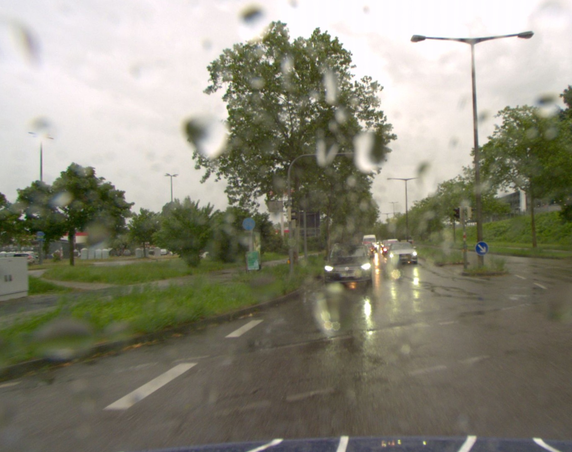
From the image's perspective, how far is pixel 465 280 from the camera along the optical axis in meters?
14.6

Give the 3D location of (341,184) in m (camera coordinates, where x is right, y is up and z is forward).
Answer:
(6.12, 4.21, 38.84)

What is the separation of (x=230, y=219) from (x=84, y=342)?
2696 centimetres

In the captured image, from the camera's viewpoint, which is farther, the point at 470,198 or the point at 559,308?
the point at 470,198

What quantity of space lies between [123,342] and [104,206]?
2290cm

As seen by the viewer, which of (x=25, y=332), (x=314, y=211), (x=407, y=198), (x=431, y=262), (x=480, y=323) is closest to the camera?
(x=480, y=323)

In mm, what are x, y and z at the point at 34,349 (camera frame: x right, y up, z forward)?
(-3486, -1783, 5931)

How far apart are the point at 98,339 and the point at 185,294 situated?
443 centimetres

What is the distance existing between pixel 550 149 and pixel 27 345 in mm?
32502

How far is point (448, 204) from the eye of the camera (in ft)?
201

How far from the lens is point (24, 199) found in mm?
26317

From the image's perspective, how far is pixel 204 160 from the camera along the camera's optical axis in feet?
70.3

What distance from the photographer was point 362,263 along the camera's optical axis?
14356 mm

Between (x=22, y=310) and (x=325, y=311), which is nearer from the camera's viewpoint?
(x=325, y=311)

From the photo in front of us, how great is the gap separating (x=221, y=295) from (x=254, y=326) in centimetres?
213

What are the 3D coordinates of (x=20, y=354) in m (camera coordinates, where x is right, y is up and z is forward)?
(-3.90, -1.96, 6.29)

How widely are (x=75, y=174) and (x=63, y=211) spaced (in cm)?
308

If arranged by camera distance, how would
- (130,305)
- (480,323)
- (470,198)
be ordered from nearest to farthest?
(480,323)
(130,305)
(470,198)

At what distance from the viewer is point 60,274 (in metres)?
21.2

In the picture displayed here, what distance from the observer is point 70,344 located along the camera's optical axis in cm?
659

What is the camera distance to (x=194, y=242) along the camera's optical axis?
26.0m

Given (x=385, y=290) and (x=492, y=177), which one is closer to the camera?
(x=385, y=290)

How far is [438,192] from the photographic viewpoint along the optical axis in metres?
64.6
